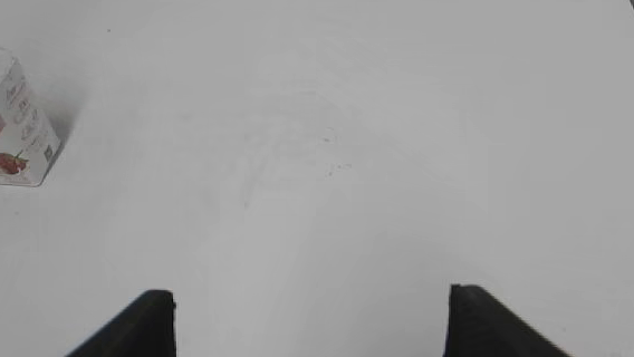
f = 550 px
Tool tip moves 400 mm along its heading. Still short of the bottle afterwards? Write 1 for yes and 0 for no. 0
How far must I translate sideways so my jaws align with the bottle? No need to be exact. left by 218 mm
